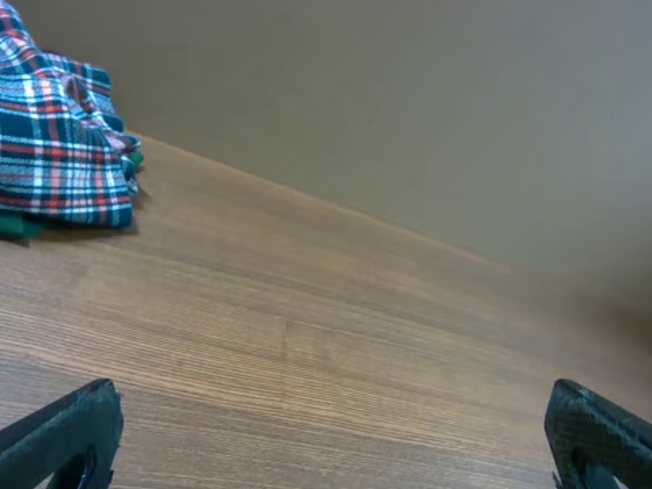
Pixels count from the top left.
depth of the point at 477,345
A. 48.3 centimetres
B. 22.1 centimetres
A.
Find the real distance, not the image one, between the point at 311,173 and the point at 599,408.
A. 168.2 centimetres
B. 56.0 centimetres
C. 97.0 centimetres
B.
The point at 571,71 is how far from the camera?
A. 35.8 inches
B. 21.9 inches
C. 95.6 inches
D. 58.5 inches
B.
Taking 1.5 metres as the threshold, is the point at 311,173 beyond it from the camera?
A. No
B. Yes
A.
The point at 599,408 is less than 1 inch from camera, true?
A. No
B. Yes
A.
